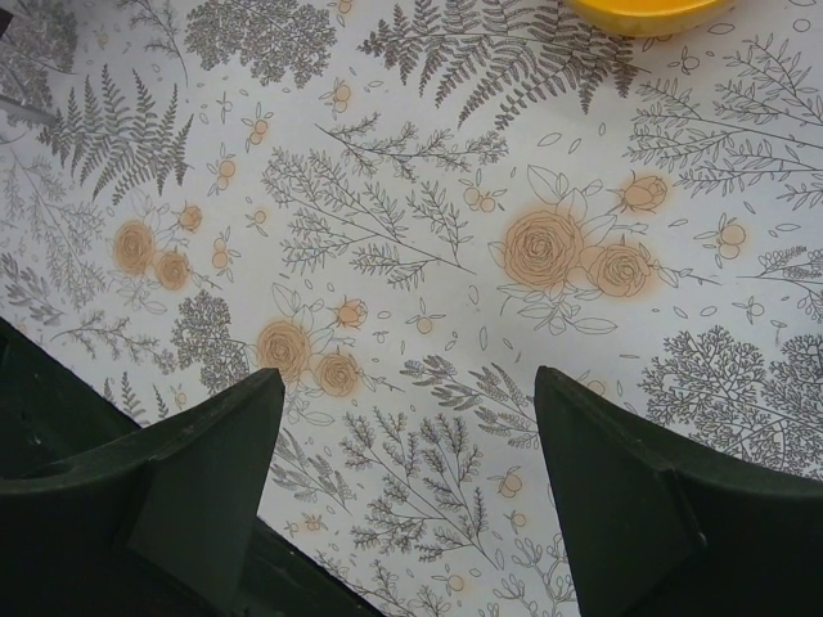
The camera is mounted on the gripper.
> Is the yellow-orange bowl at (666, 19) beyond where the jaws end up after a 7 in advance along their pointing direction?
No.
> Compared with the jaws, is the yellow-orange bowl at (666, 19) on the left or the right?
Right.
